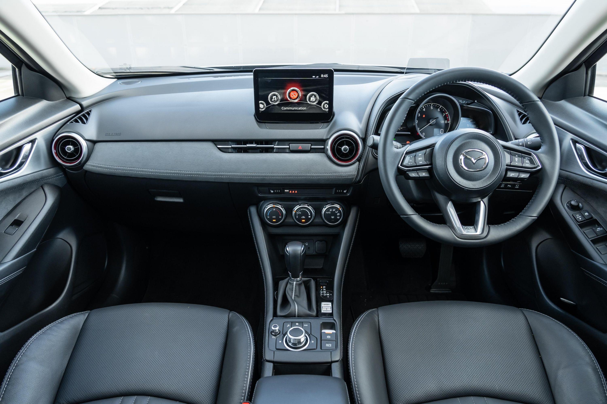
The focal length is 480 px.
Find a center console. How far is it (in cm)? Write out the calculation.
Location: (303, 278)
Opposite edges: (301, 372), (305, 189)
Apparent size = √((305 - 301)² + (372 - 189)²) = 183 px
Real size ≈ 47.6 cm
Depth = focal length · real size / apparent size = 480 · 47.6 / 183 = 124.9 cm
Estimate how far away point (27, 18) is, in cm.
108.3
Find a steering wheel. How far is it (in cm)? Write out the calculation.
Location: (468, 163)
Opposite edges: (379, 173), (559, 154)
Apparent size = √((559 - 379)² + (173 - 154)²) = 181 px
Real size ≈ 35.3 cm
Depth = focal length · real size / apparent size = 480 · 35.3 / 181 = 93.6 cm
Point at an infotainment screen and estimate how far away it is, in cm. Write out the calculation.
Location: (293, 94)
Opposite edges: (254, 94), (332, 96)
Apparent size = √((332 - 254)² + (96 - 94)²) = 78 px
Real size ≈ 18.9 cm
Depth = focal length · real size / apparent size = 480 · 18.9 / 78 = 116.3 cm
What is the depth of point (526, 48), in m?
1.270
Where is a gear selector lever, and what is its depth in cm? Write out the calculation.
Location: (295, 286)
Opposite edges: (294, 241), (297, 316)
Apparent size = √((297 - 294)² + (316 - 241)²) = 75 px
Real size ≈ 18.7 cm
Depth = focal length · real size / apparent size = 480 · 18.7 / 75 = 119.7 cm
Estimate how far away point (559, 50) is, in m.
1.137
